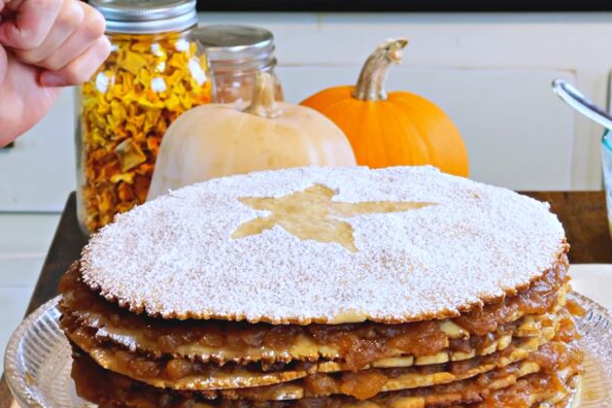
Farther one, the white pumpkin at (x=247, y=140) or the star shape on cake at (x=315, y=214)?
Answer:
The white pumpkin is further away.
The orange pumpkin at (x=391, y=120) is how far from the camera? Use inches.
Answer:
Maybe 45.5in.
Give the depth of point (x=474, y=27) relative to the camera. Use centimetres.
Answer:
Approximately 143.7cm.
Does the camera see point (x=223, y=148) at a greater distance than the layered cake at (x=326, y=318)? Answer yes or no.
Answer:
yes
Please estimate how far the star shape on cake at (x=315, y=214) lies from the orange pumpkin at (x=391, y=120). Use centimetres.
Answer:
I get 37.3cm.
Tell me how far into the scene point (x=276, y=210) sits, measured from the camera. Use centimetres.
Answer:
Close to 80.0cm.
